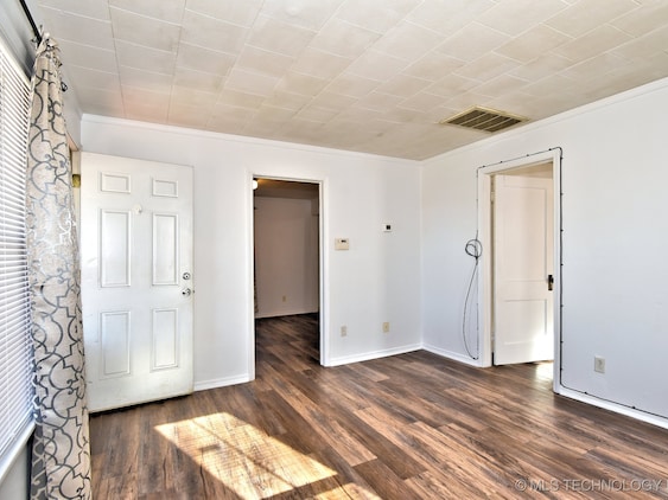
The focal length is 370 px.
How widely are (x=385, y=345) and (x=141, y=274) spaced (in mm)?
2740

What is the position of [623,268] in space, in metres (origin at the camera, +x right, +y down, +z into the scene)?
(2.18, 0.14, 2.72)

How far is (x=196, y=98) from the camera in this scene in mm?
2808

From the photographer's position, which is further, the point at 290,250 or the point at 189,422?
the point at 290,250

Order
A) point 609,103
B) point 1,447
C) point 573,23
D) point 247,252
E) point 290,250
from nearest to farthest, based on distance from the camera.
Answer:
1. point 1,447
2. point 573,23
3. point 609,103
4. point 247,252
5. point 290,250

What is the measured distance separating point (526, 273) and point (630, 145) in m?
1.72

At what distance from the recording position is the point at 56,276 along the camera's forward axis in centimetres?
158

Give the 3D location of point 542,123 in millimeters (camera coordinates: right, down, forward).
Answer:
(1853, -1120, 3233)

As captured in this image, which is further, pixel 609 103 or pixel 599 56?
pixel 609 103

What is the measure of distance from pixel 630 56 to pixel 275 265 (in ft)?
19.8

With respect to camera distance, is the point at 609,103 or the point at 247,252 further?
the point at 247,252

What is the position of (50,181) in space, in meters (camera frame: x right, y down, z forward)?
(-1.15, -0.28, 1.57)

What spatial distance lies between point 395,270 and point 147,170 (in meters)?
2.84

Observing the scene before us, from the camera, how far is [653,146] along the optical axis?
2.54 metres

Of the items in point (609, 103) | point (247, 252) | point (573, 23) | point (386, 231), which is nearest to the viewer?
point (573, 23)

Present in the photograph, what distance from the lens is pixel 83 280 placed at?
2960 mm

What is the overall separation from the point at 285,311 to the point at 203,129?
14.5ft

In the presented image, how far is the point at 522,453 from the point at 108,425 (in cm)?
284

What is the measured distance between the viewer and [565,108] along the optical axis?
2.95 m

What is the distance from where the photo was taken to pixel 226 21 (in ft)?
6.17

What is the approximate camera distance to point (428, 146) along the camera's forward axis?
403cm

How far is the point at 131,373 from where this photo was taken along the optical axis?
10.1 ft

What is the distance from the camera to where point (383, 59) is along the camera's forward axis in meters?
2.23
